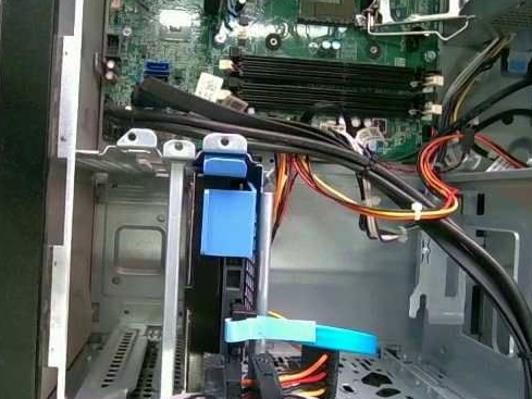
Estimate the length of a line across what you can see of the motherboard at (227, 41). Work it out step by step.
Physical span ~ 24.6 cm
Endpoints: (105, 38), (438, 47)
Apparent span = sqrt((438 - 105)**2 + (47 - 38)**2) = 333 px
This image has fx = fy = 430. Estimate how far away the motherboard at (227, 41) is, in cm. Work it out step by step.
Distance = focal length * physical span / apparent span = 430 * 24.6 / 333 = 31.8 cm
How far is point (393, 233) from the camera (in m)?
0.30
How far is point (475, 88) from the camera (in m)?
0.33
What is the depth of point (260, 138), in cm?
24.3
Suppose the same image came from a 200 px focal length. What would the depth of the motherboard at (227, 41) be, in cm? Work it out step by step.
Distance = focal length * physical span / apparent span = 200 * 24.6 / 333 = 14.8 cm
